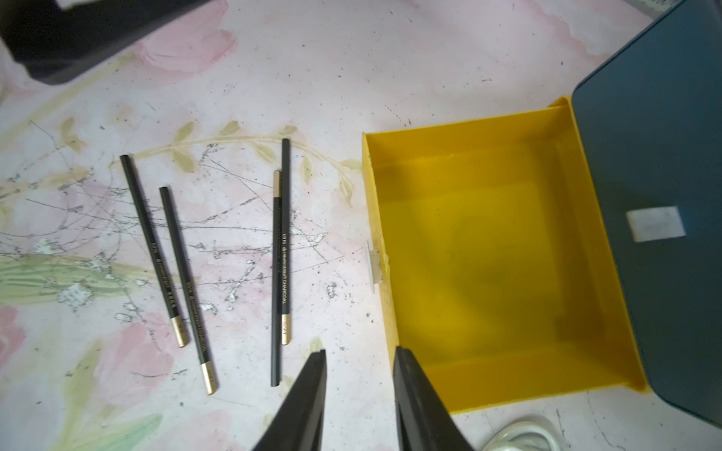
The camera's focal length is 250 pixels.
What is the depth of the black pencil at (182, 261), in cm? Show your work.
Actual size ~ 17.6 cm
Edges: (165, 186), (213, 393)
Size in pixels = sqrt((213 - 165)**2 + (393 - 186)**2) = 212 px
Depth = focal length * actual size / size in pixels = 250 * 17.6 / 212 = 20.8 cm
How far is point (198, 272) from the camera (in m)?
0.230
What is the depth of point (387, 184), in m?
0.245
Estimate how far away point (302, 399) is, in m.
0.070
